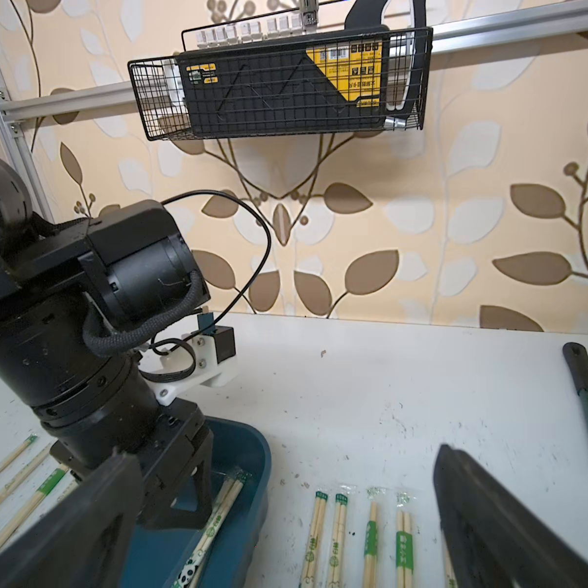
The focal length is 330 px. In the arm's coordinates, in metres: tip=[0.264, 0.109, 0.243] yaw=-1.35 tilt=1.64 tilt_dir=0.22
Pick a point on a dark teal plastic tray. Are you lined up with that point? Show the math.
Dark teal plastic tray: pixel (160, 550)
Going straight down, the gripper lands: below the picture
Gap right in the picture ≈ -0.144 m
Gap up in the picture ≈ 0.127 m
Picture right, in the arm's axes = (cos(yaw), sin(yaw)) = (cos(-1.35), sin(-1.35)) = (0.219, -0.976)
Picture up, in the arm's axes = (-sin(yaw), cos(yaw)) = (0.976, 0.219)
Move = gap right × picture right + gap up × picture up = -0.144 × (0.219, -0.976) + 0.127 × (0.976, 0.219) = (0.092, 0.168) m
Goal = tip + move = (0.264, 0.109) + (0.092, 0.168) = (0.356, 0.277) m
Length of the move = √(0.092² + 0.168²) = 0.192 m
Lined up (within 0.02 m)? 0.192 ≥ 0.02, so no
